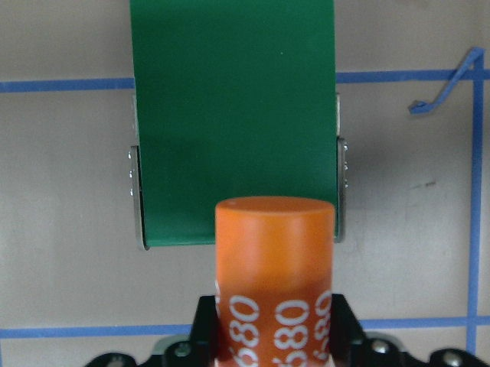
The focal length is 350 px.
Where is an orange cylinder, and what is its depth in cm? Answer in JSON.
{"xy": [274, 240], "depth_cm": 12.2}
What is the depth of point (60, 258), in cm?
34.2
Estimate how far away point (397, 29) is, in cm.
32.4
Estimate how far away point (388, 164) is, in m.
0.34
